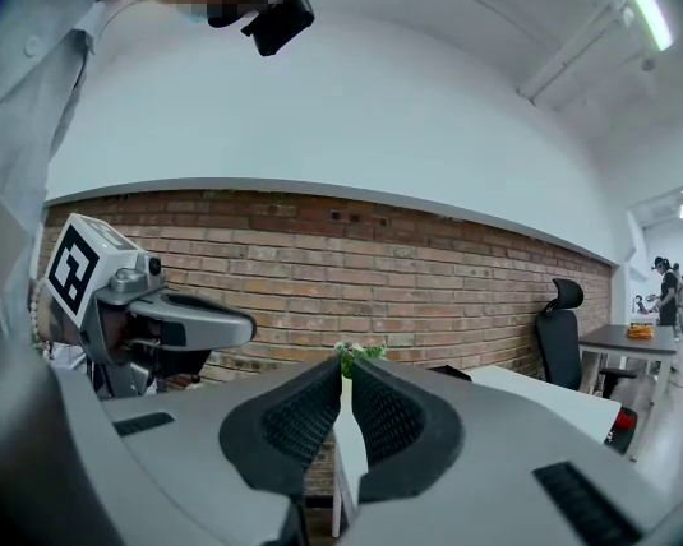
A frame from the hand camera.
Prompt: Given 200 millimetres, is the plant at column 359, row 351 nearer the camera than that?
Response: No

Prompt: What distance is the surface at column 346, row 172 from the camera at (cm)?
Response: 61.4 centimetres

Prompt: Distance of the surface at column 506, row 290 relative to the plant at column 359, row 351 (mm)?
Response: 858 millimetres

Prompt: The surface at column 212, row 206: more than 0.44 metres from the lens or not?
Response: Yes

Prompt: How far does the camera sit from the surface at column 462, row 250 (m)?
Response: 0.806 metres

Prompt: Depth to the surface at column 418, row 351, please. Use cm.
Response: 74.0 centimetres

